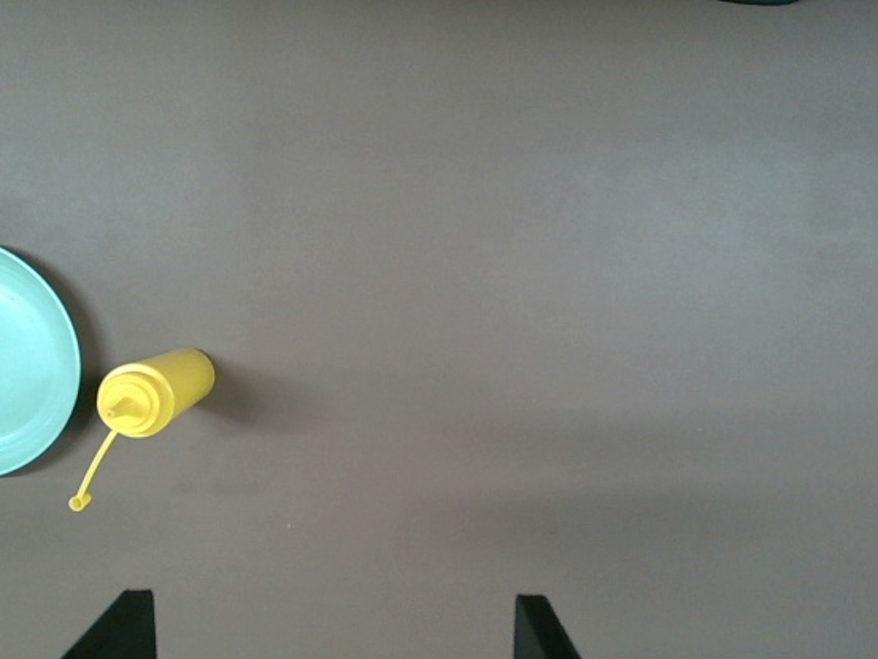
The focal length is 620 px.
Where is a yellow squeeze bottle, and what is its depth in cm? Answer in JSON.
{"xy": [142, 396], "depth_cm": 37.9}
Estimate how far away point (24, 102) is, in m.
0.485
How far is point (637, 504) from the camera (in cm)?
56.2
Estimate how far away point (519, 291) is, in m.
0.527
